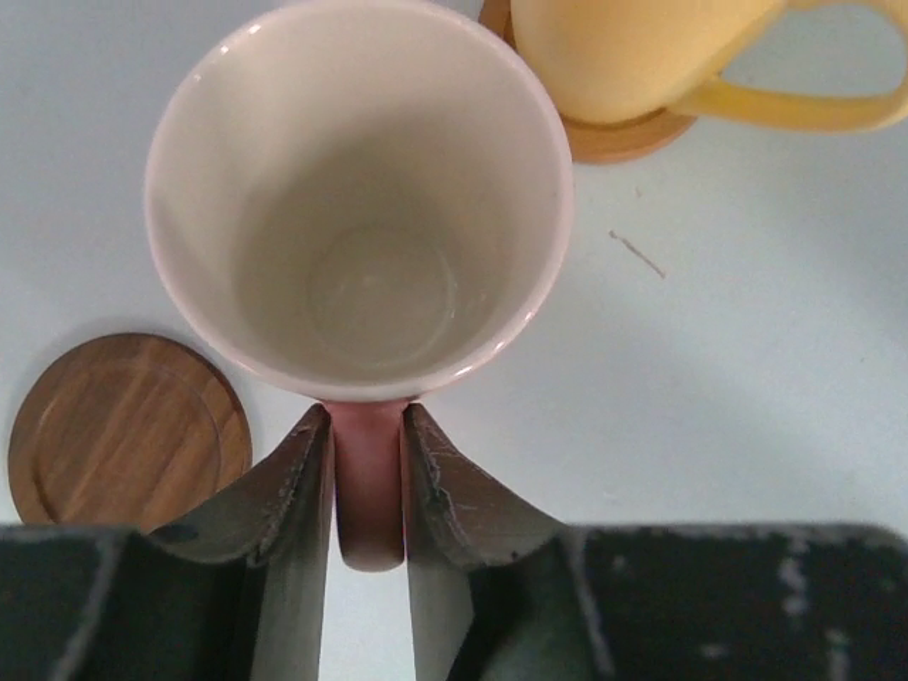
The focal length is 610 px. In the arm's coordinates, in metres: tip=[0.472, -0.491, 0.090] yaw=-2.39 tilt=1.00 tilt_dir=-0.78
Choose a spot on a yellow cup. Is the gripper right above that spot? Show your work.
Yellow cup: pixel (629, 57)
Where the gripper would land: (365, 419)
Offset right in the picture ≈ 0.070 m
Offset up in the picture ≈ 0.096 m
Picture right, in the arm's axes = (cos(yaw), sin(yaw)) = (cos(-2.39), sin(-2.39)) = (-0.731, -0.683)
Picture up, in the arm's axes = (-sin(yaw), cos(yaw)) = (0.683, -0.731)
Move = offset right × picture right + offset up × picture up = 0.070 × (-0.731, -0.683) + 0.096 × (0.683, -0.731) = (0.014, -0.118) m
New position = tip + move = (0.472, -0.491) + (0.014, -0.118) = (0.486, -0.609) m
Distance to move = √(0.014² + (-0.118)²) = 0.119 m
Lined up (within 0.02 m)? 0.119 ≥ 0.02, so no
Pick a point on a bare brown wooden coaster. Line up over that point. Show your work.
Bare brown wooden coaster: pixel (131, 432)
Where the gripper would land: (365, 419)
Offset right in the picture ≈ -0.089 m
Offset up in the picture ≈ -0.004 m
Picture right, in the arm's axes = (cos(yaw), sin(yaw)) = (cos(-2.39), sin(-2.39)) = (-0.731, -0.683)
Picture up, in the arm's axes = (-sin(yaw), cos(yaw)) = (0.683, -0.731)
Move = offset right × picture right + offset up × picture up = -0.089 × (-0.731, -0.683) + (-0.004) × (0.683, -0.731) = (0.062, 0.064) m
New position = tip + move = (0.472, -0.491) + (0.062, 0.064) = (0.534, -0.427) m
Distance to move = √(0.062² + 0.064²) = 0.089 m
Lined up already (within 0.02 m)? 0.089 ≥ 0.02, so no
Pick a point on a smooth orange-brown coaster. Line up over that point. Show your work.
Smooth orange-brown coaster: pixel (629, 141)
Where the gripper would land: (365, 419)
Offset right in the picture ≈ 0.091 m
Offset up in the picture ≈ 0.099 m
Picture right, in the arm's axes = (cos(yaw), sin(yaw)) = (cos(-2.39), sin(-2.39)) = (-0.731, -0.683)
Picture up, in the arm's axes = (-sin(yaw), cos(yaw)) = (0.683, -0.731)
Move = offset right × picture right + offset up × picture up = 0.091 × (-0.731, -0.683) + 0.099 × (0.683, -0.731) = (0.001, -0.135) m
New position = tip + move = (0.472, -0.491) + (0.001, -0.135) = (0.473, -0.626) m
Distance to move = √(0.001² + (-0.135)²) = 0.135 m
Lined up already (within 0.02 m)? 0.135 ≥ 0.02, so no
